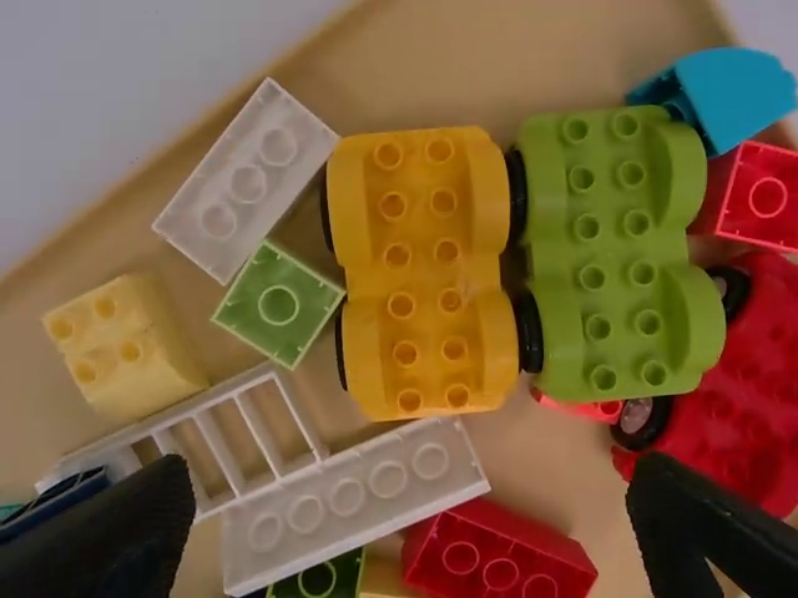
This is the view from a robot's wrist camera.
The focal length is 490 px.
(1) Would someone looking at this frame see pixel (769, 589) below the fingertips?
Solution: Yes.
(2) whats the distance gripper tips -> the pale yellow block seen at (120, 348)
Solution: Close to 12.2 cm.
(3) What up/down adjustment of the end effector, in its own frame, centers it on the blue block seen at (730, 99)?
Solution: The up/down offset of the blue block seen at (730, 99) from the tool axis, in gripper coordinates, is 6.4 cm up.
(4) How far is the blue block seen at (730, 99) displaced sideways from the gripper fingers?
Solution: Maybe 10.1 cm to the right.
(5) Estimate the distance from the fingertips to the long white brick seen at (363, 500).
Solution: Looks like 8.7 cm.
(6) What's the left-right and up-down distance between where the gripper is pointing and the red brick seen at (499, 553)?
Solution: You'd go 3.2 cm to the right and 8.7 cm down.
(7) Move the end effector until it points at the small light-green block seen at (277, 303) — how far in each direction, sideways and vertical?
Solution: Go 4.5 cm to the left and 0.1 cm up.
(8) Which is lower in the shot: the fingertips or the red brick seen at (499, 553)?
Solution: The red brick seen at (499, 553) is lower in the shot.
